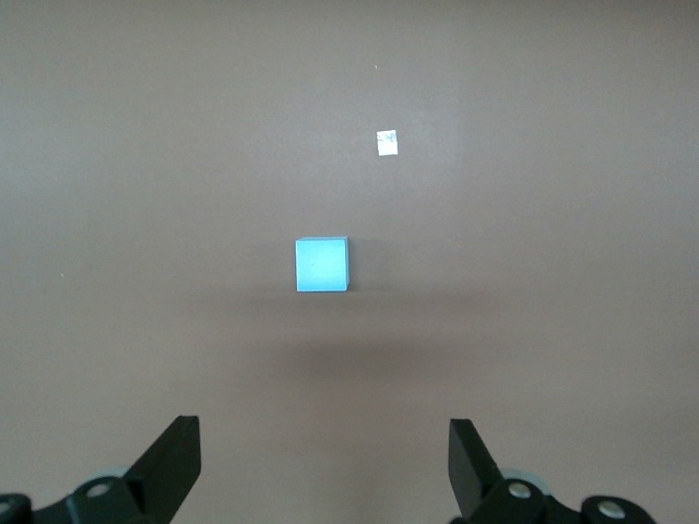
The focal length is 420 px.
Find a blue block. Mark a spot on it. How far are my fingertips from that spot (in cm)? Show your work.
Where the fingertips would meet: pixel (326, 426), depth: about 16.4 cm
Blue block: pixel (321, 255), depth: about 49.4 cm
Forward = object depth - fingertip depth = 49.4 - 16.4 = 33.0 cm
Right of the fingertips: about -2.6 cm
Down from the fingertips: about -7.5 cm
Straight-line distance = sqrt(forward^2 + right^2 + down^2) = sqrt(33.0^2 + (-2.6)^2 + (-7.5)^2) = 33.9 cm
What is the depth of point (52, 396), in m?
0.59
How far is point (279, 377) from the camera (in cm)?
57.7
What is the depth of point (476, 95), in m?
0.52
